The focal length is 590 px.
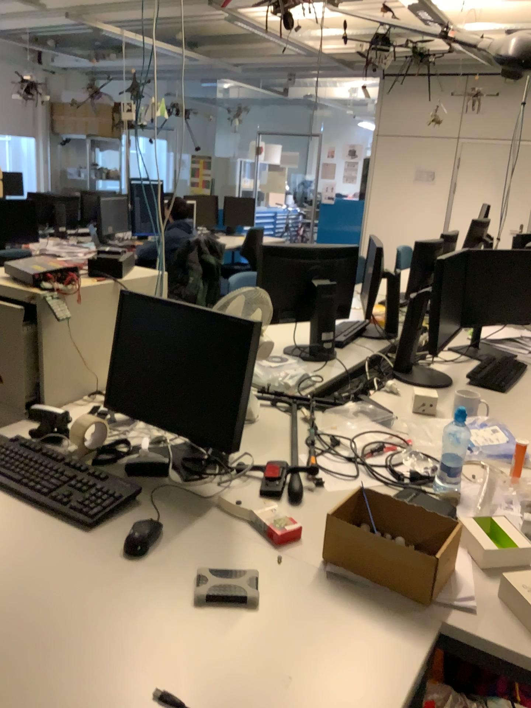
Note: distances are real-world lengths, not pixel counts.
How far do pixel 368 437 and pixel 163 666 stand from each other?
1.06 m

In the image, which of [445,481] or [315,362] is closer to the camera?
[445,481]

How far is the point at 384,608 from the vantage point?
3.67 feet

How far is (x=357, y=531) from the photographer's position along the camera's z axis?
1199 millimetres

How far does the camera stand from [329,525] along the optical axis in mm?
1236

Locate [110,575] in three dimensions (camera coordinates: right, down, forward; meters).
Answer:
(-0.30, 0.44, 1.14)

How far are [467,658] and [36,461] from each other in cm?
108

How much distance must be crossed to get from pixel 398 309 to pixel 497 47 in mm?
1274

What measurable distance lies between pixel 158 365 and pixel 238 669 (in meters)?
0.82

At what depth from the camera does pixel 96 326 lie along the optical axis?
203 cm

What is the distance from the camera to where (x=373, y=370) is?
2523 mm

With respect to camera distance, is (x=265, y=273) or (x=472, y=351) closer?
(x=265, y=273)

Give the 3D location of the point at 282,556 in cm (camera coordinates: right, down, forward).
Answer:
(4, 44, 124)

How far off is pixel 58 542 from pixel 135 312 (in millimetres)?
632

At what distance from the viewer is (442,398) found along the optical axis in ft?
7.38

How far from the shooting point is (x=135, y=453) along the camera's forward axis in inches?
63.9

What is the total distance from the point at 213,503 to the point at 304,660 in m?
0.51

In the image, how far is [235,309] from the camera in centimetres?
176

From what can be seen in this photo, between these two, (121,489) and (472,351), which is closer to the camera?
(121,489)

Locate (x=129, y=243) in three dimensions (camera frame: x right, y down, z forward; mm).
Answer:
(-501, -383, 2209)

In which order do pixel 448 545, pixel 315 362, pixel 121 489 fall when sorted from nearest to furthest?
pixel 448 545 → pixel 121 489 → pixel 315 362

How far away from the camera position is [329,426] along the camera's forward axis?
1906 millimetres

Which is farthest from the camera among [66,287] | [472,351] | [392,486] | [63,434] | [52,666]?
[472,351]
